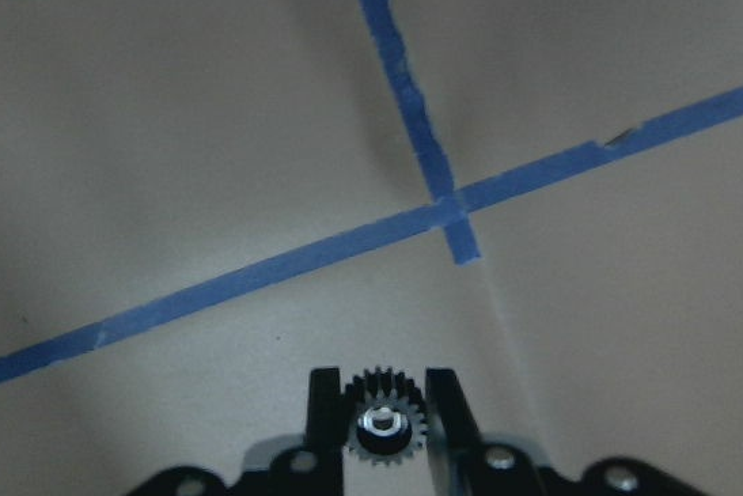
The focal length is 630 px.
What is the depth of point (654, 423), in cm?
24.5
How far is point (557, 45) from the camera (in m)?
0.211
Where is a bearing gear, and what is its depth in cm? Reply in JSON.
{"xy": [389, 417], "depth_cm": 15.9}
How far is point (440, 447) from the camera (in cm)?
13.2
